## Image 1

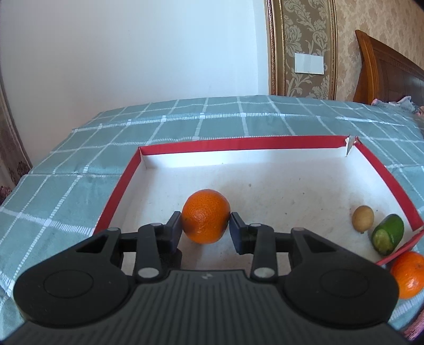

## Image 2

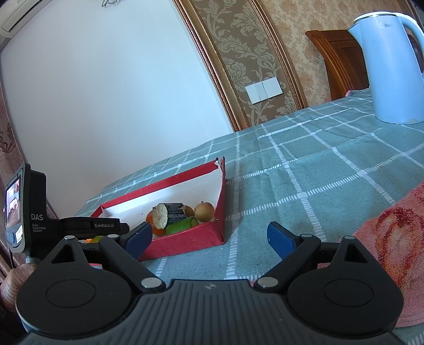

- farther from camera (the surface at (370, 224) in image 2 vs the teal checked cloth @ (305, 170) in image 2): The teal checked cloth @ (305, 170) in image 2
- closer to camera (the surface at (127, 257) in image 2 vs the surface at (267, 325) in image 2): The surface at (267, 325) in image 2
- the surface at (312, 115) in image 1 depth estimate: 405 millimetres
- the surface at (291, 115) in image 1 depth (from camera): 410 millimetres
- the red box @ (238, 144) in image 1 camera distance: 253 millimetres
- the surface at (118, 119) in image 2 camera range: 898 millimetres
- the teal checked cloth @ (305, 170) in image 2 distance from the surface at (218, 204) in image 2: 144 millimetres
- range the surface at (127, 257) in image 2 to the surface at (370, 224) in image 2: 174 millimetres
